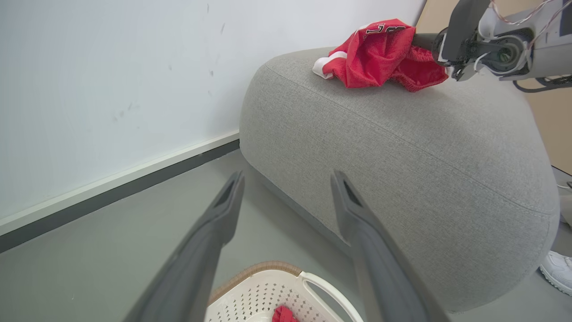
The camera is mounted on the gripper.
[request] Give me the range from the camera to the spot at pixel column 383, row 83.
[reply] 34.9 cm.
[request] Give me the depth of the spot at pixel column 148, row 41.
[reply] 36.7 cm.
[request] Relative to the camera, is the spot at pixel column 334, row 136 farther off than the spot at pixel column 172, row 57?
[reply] No.
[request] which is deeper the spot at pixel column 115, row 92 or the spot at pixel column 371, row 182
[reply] The spot at pixel column 115, row 92.
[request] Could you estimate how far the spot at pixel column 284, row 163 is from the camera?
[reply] 41.8 cm.
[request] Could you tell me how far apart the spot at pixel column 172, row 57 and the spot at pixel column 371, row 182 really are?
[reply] 43.1 cm.
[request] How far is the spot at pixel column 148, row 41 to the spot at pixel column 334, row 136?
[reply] 36.5 cm.
